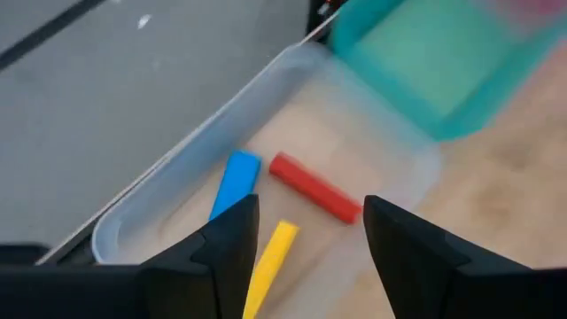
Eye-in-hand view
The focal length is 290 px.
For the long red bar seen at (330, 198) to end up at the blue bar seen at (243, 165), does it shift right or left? left
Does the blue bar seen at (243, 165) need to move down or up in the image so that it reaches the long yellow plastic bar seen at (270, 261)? down
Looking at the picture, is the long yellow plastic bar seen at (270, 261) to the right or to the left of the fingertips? left
